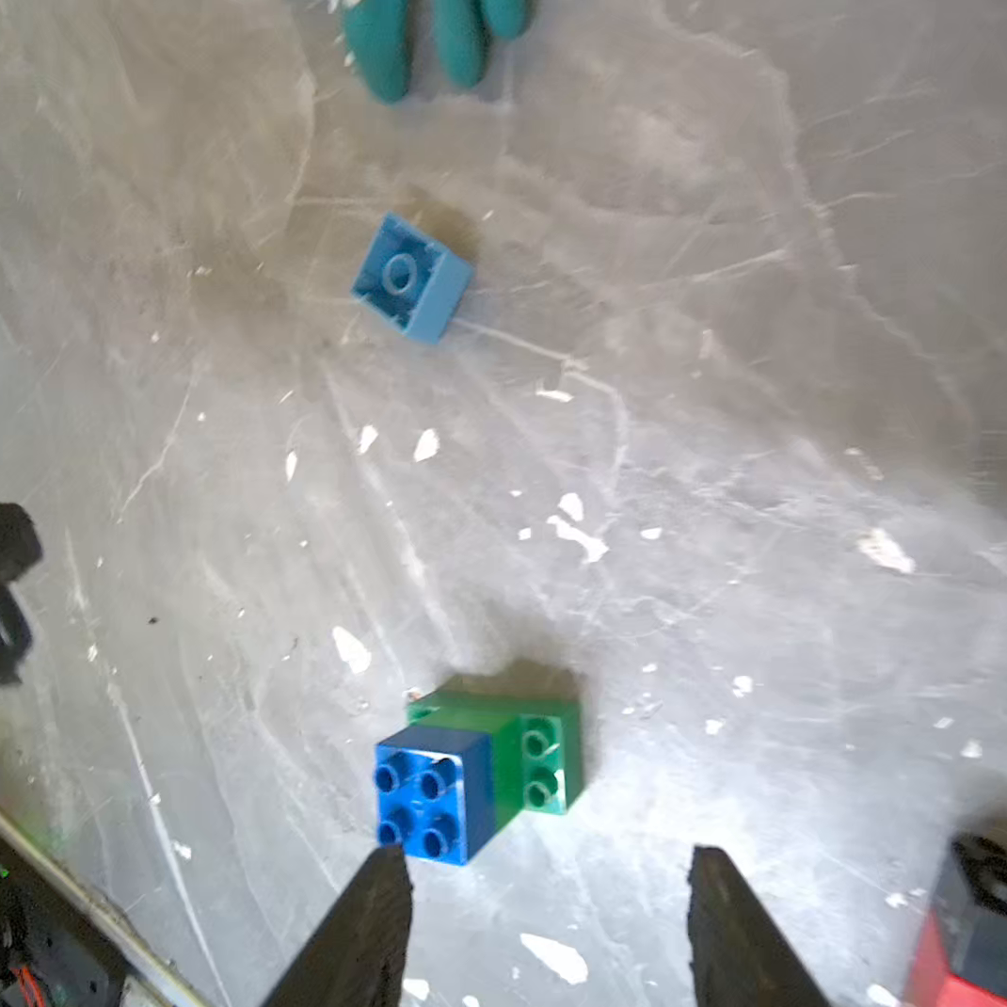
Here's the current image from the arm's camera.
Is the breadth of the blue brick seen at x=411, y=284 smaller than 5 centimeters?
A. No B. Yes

B.

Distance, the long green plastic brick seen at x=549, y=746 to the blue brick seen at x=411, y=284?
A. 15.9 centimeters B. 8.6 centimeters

A.

